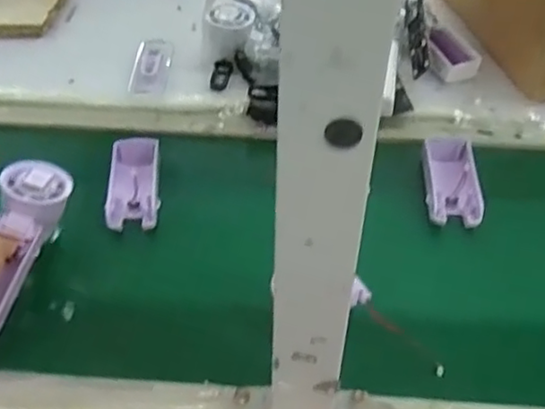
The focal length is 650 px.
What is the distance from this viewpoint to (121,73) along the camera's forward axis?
0.74 meters

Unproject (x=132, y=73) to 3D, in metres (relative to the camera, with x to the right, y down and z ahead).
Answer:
(-0.161, -0.151, 0.744)

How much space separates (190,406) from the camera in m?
0.47

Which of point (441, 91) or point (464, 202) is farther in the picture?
point (441, 91)

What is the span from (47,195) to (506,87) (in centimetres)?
50.1

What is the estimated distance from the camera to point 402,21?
0.76 meters

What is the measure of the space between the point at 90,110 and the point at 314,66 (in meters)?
0.52

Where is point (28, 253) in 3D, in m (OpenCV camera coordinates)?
(-0.194, 0.039, 0.512)

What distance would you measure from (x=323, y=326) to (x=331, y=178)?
10.6 centimetres

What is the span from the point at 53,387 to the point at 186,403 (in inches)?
4.11

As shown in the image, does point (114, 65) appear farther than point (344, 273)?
Yes

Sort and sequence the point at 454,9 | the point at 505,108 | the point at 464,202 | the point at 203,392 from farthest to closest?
the point at 454,9
the point at 505,108
the point at 464,202
the point at 203,392

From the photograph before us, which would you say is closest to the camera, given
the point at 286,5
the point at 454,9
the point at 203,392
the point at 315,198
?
the point at 286,5

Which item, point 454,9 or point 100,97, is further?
point 454,9

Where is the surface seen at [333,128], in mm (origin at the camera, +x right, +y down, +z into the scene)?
(25, -30, 264)

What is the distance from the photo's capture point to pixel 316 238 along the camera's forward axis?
31.1 cm

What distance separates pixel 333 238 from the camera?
310 mm

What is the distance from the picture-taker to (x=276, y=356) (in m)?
0.38

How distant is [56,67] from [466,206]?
0.49 m

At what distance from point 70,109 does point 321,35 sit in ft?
1.76

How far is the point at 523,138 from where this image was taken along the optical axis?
0.69 m

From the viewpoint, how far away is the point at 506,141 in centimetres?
69.1

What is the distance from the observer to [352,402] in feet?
1.54
